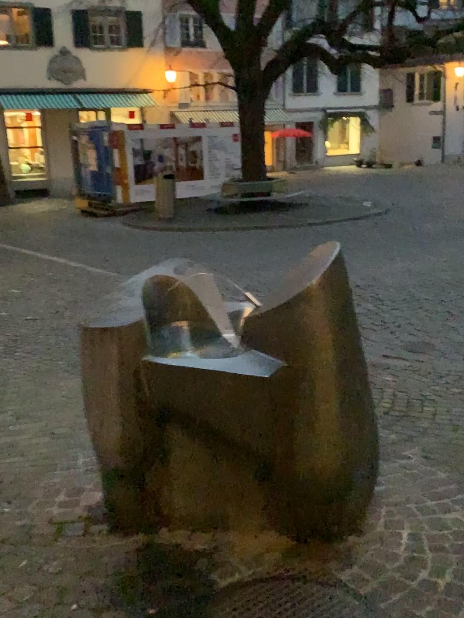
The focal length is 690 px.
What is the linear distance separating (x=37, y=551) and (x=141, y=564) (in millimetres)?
421

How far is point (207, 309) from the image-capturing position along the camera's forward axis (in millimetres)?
3128

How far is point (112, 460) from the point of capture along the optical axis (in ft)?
9.24

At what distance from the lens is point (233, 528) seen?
9.36 ft

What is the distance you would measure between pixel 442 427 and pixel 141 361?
2132 mm

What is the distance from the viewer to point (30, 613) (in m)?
2.32

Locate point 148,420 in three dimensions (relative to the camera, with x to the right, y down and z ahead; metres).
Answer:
(-0.34, 0.45, 2.79)

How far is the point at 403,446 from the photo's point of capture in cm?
376

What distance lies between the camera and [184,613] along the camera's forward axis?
93.3 inches

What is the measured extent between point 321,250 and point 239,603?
4.22ft

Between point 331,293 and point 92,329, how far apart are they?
94 cm

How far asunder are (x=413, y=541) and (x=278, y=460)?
26.6 inches

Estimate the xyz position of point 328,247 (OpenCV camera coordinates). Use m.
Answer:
(0.36, -0.23, 2.58)

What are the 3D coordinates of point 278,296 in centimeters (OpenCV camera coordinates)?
(18, -5, 269)

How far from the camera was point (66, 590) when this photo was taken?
2.46 m

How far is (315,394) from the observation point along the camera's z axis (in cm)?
254

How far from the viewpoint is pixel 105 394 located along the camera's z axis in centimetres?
273
